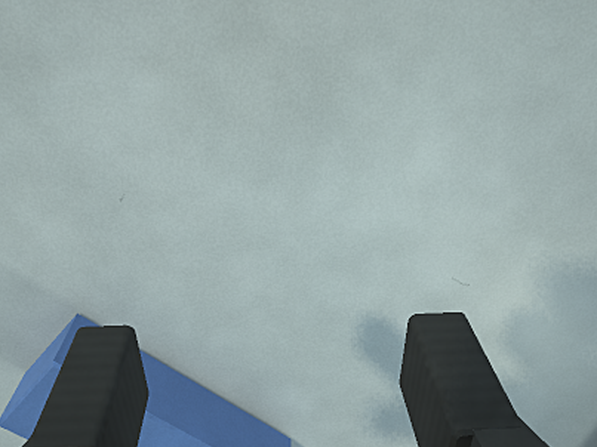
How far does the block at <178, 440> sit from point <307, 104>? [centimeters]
11.6 cm.
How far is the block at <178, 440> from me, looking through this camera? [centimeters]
16.8 cm.
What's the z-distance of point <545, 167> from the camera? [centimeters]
15.5 cm.
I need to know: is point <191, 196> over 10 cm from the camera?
Yes.
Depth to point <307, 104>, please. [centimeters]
14.1 cm.
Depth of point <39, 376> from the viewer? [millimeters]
153 mm.
